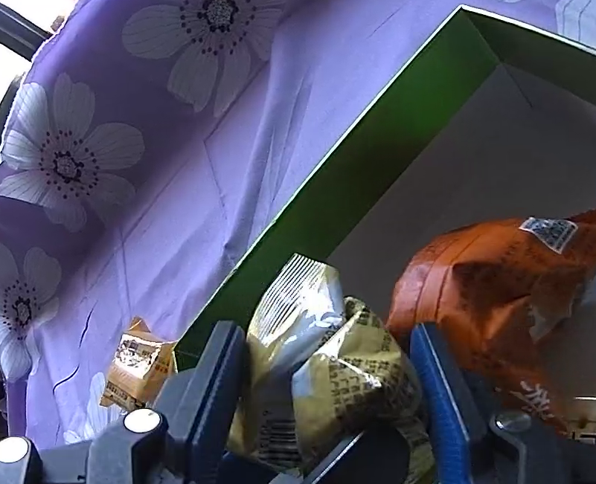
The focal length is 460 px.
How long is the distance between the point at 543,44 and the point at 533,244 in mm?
66

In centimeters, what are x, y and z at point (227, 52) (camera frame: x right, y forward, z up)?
(-8.3, 48.3, 21.3)

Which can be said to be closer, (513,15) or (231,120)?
(513,15)

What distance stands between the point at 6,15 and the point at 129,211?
2.882ft

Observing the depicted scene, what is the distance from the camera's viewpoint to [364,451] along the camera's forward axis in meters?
0.091

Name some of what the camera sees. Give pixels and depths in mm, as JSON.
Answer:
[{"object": "orange packet", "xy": [507, 276], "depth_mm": 125}]

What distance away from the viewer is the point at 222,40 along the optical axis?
19.01 inches

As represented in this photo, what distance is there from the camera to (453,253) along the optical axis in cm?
13.5

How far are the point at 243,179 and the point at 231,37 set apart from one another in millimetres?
221

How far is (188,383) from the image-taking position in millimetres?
96

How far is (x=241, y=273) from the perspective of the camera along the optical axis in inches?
7.69

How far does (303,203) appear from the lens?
0.184m

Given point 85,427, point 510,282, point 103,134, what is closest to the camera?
point 510,282

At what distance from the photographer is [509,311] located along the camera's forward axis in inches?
4.80

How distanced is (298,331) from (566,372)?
102 millimetres

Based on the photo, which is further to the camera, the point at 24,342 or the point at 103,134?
the point at 24,342

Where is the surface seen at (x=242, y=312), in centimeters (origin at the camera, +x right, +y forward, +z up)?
(-2.6, 20.7, -3.2)

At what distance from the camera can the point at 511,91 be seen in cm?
17.6
